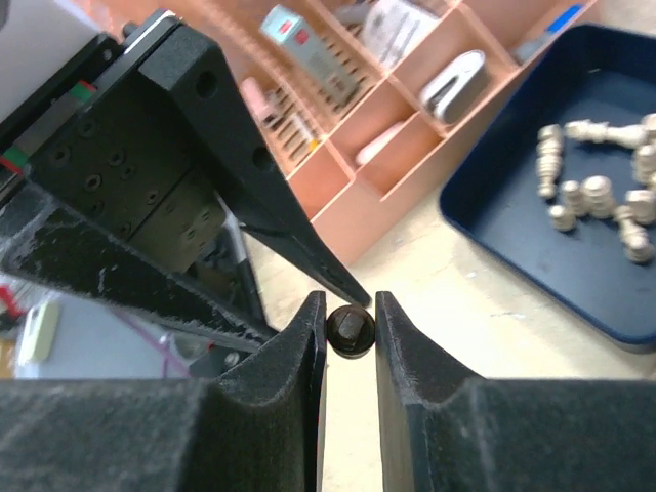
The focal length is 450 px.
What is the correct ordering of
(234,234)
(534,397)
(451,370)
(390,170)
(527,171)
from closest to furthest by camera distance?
1. (534,397)
2. (451,370)
3. (527,171)
4. (390,170)
5. (234,234)

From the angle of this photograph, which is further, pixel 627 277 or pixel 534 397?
pixel 627 277

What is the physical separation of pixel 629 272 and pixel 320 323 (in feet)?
0.949

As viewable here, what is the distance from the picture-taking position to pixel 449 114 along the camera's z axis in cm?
39.2

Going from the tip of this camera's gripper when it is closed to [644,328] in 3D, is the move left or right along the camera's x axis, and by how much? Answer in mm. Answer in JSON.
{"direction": "right", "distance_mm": 207}

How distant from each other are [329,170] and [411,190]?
82 millimetres

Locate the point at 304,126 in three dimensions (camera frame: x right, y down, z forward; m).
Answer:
(-0.028, -0.150, 0.567)

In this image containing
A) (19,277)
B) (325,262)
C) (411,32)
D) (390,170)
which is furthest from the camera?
(411,32)

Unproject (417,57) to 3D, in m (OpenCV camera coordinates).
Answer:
(0.080, -0.166, 0.390)

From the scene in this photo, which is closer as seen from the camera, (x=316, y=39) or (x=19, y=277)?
(x=19, y=277)

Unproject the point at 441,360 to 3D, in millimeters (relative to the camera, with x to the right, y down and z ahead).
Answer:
(22, 22, 86)

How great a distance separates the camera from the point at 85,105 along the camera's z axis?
4.81 inches

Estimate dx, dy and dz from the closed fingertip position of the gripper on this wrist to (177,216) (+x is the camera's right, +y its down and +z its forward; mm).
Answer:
(-66, -29, 26)

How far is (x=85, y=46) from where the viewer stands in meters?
0.127

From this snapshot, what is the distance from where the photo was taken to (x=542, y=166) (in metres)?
0.351

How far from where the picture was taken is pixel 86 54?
126 mm

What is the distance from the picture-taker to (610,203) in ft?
1.015

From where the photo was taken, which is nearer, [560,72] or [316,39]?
[560,72]

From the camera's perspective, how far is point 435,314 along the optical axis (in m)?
0.390

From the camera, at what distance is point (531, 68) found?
36.4cm

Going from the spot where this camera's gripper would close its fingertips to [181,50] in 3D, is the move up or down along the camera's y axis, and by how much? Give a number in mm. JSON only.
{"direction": "up", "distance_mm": 72}

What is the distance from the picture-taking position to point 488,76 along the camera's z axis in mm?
386

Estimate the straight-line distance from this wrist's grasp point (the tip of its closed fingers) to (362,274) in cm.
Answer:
30.5

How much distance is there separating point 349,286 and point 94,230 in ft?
0.315

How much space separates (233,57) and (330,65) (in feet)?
0.479

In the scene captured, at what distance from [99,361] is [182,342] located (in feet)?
0.671

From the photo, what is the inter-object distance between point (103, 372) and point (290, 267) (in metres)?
0.367
